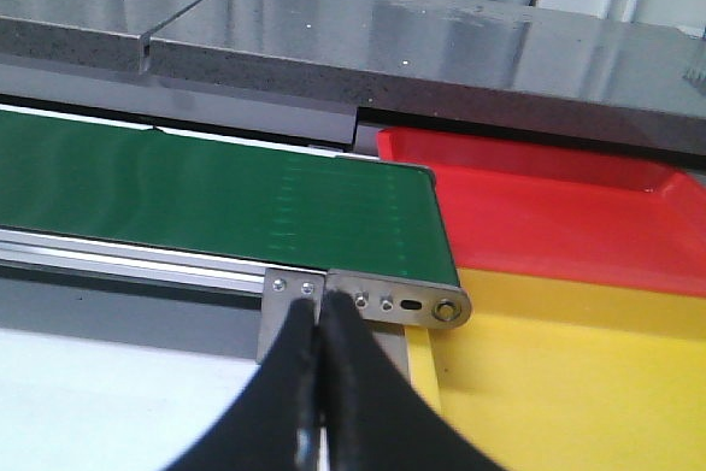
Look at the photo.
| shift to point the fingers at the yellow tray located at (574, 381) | Right 0.153 m; down 0.173 m |
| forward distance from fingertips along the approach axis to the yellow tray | 0.203 m |
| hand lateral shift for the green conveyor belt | Left 0.195 m |
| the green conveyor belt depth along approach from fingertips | 0.258 m |
